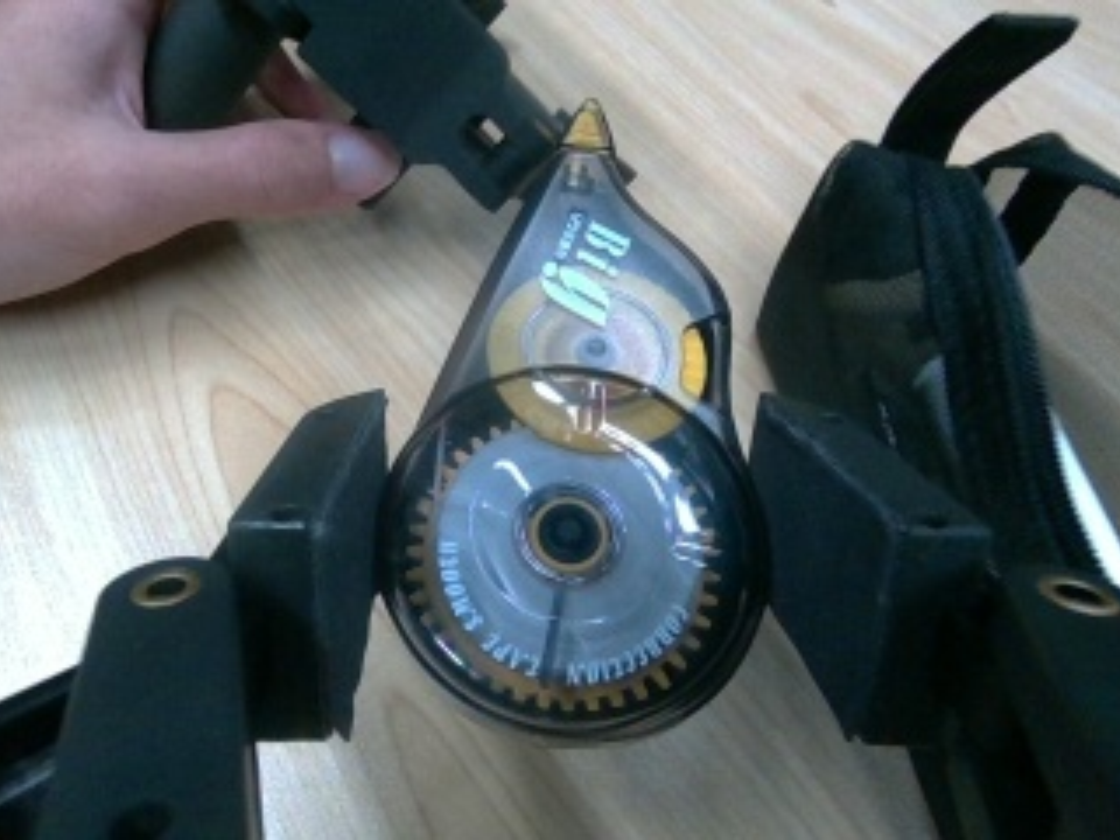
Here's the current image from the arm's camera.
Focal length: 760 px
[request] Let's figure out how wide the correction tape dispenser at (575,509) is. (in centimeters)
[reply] Something like 4.3 centimeters.
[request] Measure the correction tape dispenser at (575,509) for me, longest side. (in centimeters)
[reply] I'd guess 6.7 centimeters.
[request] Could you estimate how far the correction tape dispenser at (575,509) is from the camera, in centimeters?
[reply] 8.9 centimeters from the camera.
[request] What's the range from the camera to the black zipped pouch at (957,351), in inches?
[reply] The camera is 4.9 inches from the black zipped pouch at (957,351).
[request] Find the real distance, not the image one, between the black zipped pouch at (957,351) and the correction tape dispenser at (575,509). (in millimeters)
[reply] Estimated: 78 millimeters.
